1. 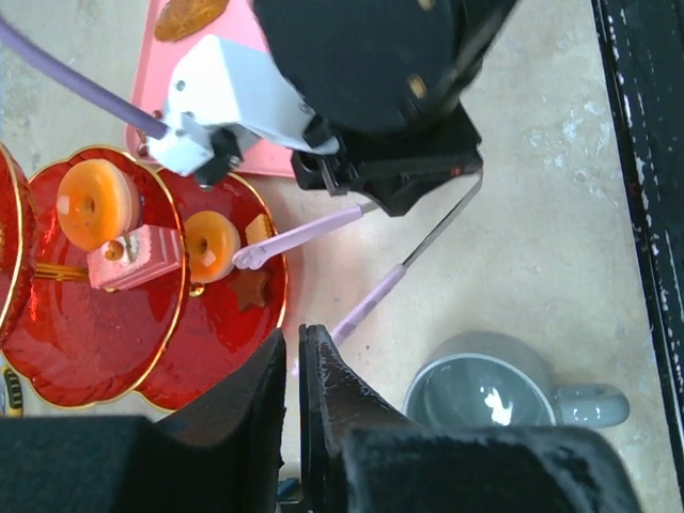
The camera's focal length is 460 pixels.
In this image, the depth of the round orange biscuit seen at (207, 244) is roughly 42.3 cm.
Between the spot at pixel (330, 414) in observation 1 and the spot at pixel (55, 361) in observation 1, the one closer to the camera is the spot at pixel (330, 414) in observation 1.
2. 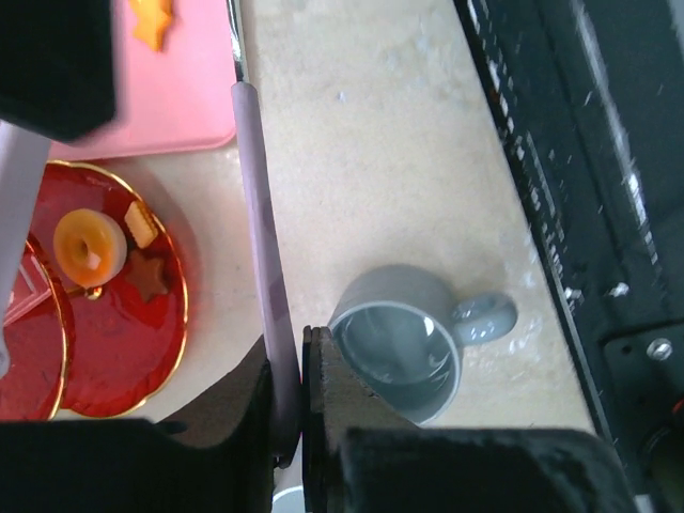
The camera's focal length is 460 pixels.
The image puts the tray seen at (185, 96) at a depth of 37.8 cm.
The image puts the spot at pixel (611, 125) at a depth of 31.7 cm.
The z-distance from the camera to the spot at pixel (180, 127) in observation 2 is 38.3 cm.
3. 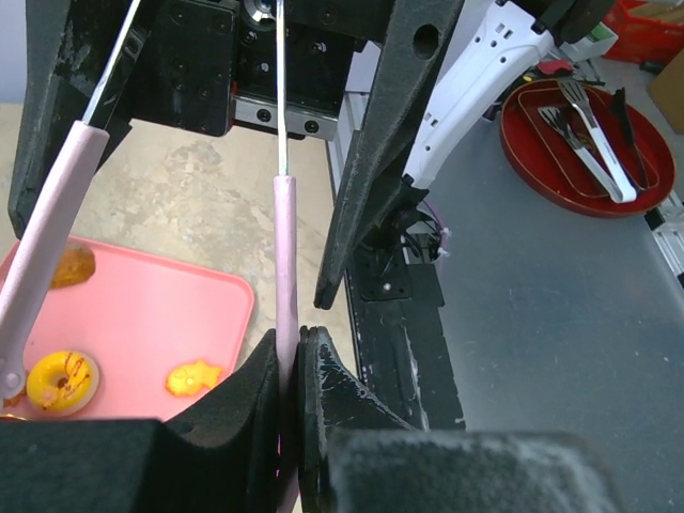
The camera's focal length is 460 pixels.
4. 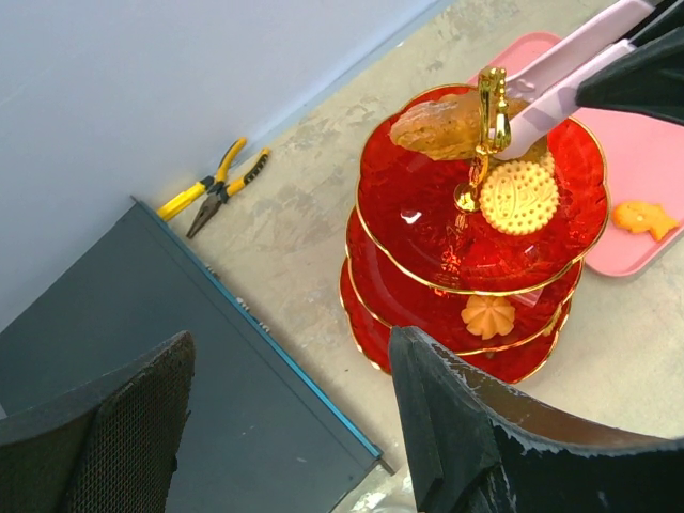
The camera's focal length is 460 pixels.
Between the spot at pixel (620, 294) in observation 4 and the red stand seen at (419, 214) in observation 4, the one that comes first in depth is the red stand seen at (419, 214) in observation 4.
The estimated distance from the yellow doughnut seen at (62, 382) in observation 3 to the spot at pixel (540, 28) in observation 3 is 59.4 cm.
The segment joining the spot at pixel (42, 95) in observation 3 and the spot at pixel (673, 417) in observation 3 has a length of 73.0 cm.
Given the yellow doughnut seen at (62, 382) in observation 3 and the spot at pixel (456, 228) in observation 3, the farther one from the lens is the spot at pixel (456, 228) in observation 3.
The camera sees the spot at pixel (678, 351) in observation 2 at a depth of 33.1 cm.
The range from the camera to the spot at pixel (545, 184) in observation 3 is 73.2 cm.
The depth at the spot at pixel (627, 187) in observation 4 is 52.9 cm.
